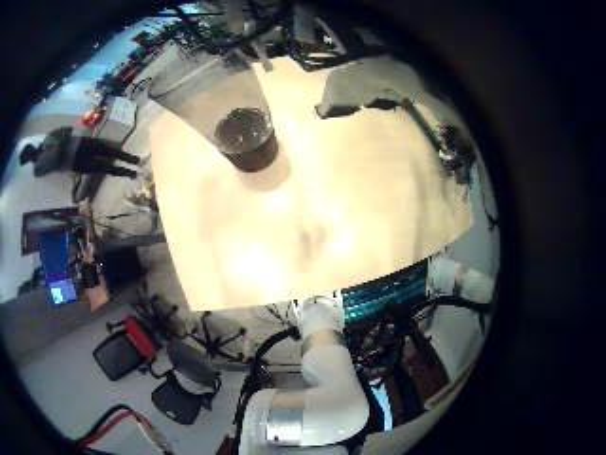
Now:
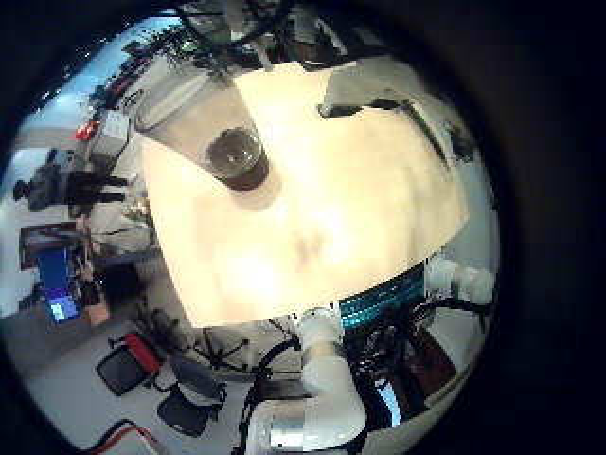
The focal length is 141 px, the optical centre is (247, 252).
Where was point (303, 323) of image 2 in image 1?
[304, 311]
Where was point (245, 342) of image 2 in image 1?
[242, 331]
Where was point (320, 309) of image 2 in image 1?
[322, 298]
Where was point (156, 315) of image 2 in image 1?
[155, 301]
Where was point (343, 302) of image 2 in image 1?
[346, 292]
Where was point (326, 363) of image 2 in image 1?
[328, 351]
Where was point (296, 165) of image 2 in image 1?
[305, 151]
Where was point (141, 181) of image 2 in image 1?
[149, 163]
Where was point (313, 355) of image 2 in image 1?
[314, 343]
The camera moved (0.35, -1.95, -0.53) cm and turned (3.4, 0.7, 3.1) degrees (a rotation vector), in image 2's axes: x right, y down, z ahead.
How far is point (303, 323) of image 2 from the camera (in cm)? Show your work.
Match in image 1: (304, 311)
Lens distortion: too large to triangulate
Depth ≈ 34.5 cm
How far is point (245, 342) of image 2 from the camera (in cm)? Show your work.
Match in image 1: (242, 331)
Lens distortion: too large to triangulate
Depth ≈ 124.4 cm
